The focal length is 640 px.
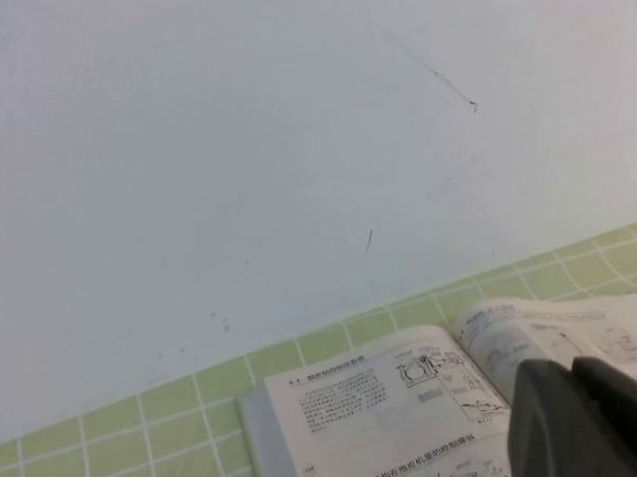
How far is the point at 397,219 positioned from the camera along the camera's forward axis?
2.021ft

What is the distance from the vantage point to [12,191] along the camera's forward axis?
455 mm

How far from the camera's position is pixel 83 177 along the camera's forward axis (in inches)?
18.55

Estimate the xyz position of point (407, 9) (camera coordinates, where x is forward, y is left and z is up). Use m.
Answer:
(0.513, -0.070, 0.181)

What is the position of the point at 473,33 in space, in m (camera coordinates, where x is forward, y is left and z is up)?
(0.550, -0.131, 0.173)

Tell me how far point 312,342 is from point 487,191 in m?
0.23

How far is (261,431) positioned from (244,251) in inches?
6.02

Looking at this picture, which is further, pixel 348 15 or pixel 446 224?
pixel 446 224

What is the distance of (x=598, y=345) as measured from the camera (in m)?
0.61

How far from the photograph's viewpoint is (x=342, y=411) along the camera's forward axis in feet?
1.73

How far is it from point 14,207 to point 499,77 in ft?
1.37

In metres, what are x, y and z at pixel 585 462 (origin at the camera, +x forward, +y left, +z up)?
(0.078, -0.032, -0.027)

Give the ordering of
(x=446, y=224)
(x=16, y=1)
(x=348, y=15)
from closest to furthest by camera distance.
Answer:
1. (x=16, y=1)
2. (x=348, y=15)
3. (x=446, y=224)

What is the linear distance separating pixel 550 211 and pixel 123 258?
0.45 m

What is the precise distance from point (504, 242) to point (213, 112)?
35.7 centimetres

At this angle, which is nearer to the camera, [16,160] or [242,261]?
[16,160]

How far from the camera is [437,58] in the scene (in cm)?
54.7

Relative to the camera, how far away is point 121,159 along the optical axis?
47.6cm

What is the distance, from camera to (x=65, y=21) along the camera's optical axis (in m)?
0.42

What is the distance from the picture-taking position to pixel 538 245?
714 mm

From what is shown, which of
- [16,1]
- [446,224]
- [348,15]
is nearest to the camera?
[16,1]

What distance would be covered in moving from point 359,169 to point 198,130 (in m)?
0.15
